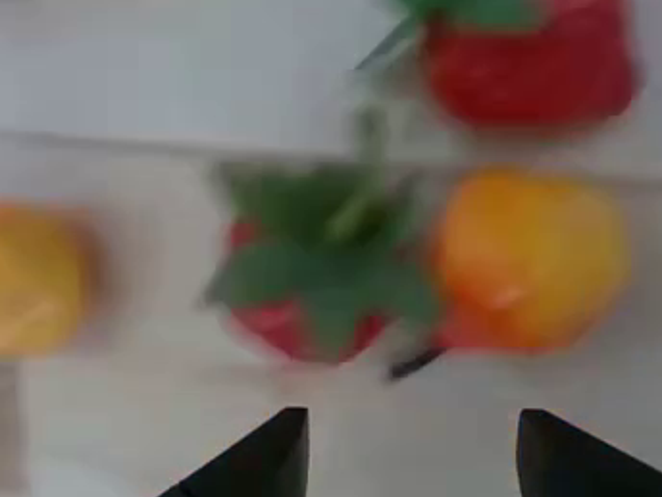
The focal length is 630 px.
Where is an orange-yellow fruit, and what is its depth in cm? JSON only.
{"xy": [4, 268], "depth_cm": 11.5}
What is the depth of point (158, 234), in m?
0.131
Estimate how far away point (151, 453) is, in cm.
14.6
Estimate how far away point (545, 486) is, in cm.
9.1
